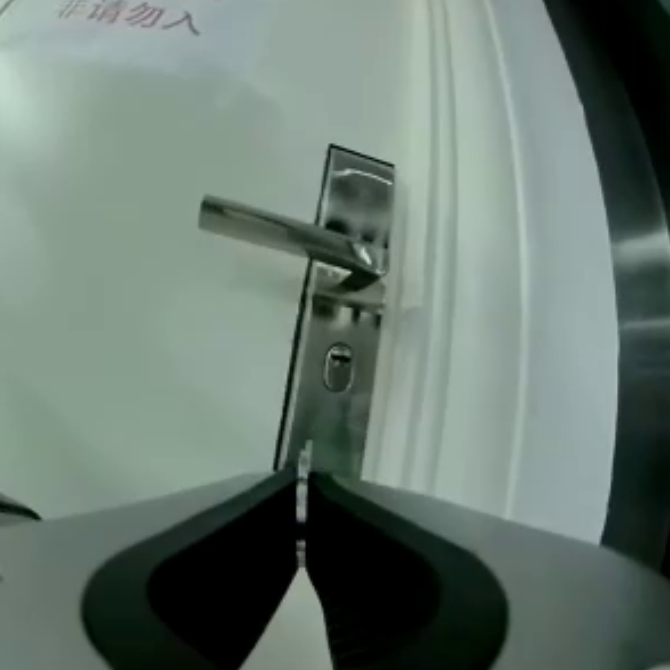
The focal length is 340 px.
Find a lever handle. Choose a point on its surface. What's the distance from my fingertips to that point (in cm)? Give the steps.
Where the fingertips would meet: pixel (299, 466), depth ≈ 10.7 cm
Lever handle: pixel (276, 231), depth ≈ 21.0 cm
Ahead = object depth − fingertip depth = 21.0 − 10.7 = 10.3 cm
Right of the fingertips ≈ -2.1 cm
Down from the fingertips ≈ -9.9 cm
Total distance = √(ahead² + right² + down²) = √(10.3² + (-2.1)² + (-9.9)²) = 14.4 cm
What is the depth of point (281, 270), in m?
0.281
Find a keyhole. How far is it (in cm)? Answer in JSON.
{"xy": [336, 372], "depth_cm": 26.2}
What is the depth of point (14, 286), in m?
0.213
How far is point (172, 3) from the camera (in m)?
0.296
